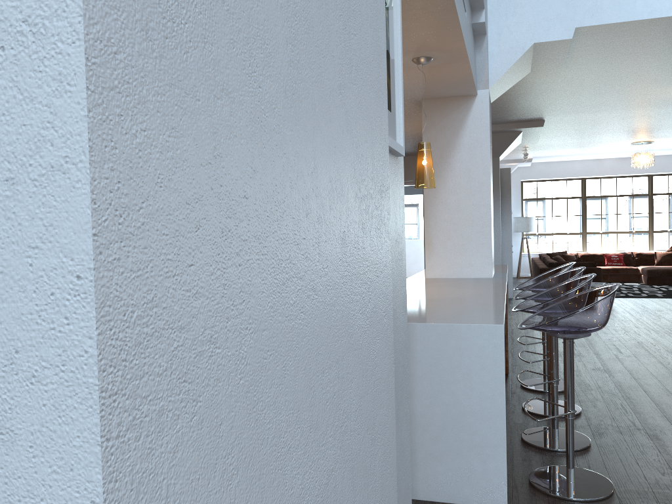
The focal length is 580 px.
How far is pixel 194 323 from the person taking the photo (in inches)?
11.9

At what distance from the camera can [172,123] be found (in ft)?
0.94

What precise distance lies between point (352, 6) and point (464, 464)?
2.54m

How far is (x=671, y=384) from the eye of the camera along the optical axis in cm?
472

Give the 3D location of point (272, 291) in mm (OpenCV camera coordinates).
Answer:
(-44, 27, 403)

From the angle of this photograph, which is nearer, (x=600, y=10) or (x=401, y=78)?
(x=401, y=78)

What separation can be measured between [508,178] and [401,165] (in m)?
9.82

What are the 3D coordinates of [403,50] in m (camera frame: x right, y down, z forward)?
(0.45, -1.34, 3.87)

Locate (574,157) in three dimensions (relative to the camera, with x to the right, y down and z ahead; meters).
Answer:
(5.88, -2.32, 14.35)

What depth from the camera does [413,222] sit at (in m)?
32.2

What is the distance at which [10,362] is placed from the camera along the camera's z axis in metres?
0.24

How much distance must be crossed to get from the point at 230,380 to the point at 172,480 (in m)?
0.07

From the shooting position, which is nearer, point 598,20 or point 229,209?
point 229,209

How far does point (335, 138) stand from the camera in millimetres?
555

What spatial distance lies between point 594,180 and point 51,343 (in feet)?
54.1

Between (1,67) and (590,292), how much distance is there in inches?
126

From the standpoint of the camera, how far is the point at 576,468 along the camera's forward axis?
3.10m

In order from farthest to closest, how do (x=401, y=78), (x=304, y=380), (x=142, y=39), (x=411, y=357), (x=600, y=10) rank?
(x=600, y=10)
(x=411, y=357)
(x=401, y=78)
(x=304, y=380)
(x=142, y=39)

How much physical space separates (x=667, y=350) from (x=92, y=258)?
22.4 ft

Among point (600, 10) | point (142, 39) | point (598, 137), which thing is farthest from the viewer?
point (598, 137)

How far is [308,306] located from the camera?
0.47 meters

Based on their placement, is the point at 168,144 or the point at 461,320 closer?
the point at 168,144

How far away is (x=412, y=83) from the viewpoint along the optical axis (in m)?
4.74
